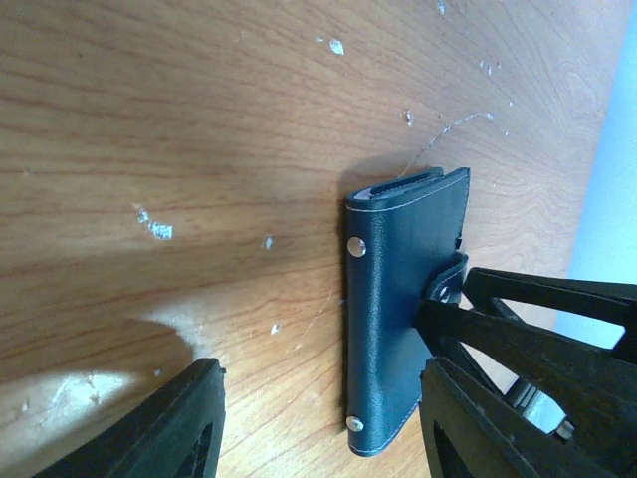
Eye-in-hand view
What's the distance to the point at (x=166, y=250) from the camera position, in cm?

8.6 cm

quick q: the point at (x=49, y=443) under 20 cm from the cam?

yes

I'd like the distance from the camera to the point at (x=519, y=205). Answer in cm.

30.0 cm

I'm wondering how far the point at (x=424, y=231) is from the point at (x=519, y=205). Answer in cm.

19.4 cm

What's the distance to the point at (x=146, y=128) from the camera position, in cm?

7.7 cm

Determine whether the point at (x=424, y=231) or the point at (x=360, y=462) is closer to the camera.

the point at (x=424, y=231)

